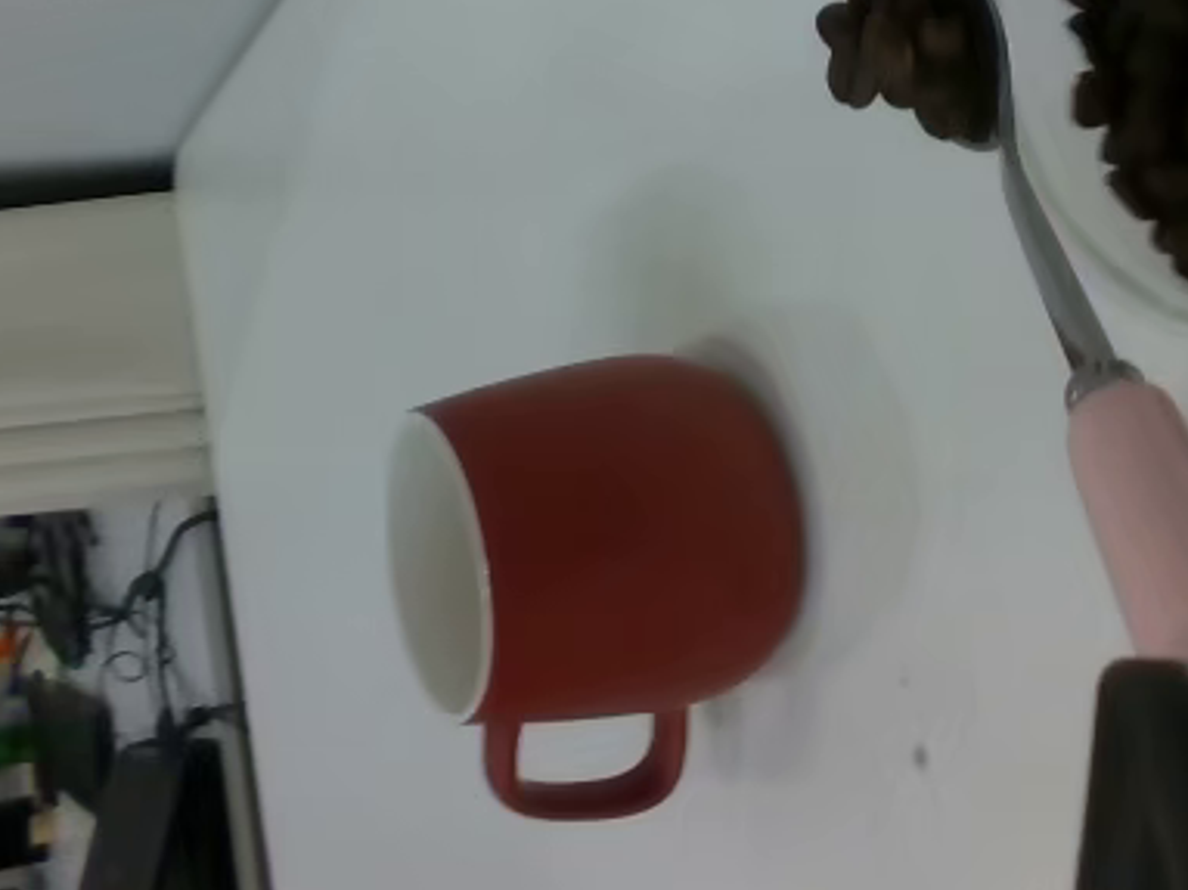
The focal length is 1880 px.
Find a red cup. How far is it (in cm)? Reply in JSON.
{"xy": [590, 516], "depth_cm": 44.4}
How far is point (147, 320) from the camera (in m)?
1.05
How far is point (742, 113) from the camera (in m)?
0.48
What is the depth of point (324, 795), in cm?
90.8
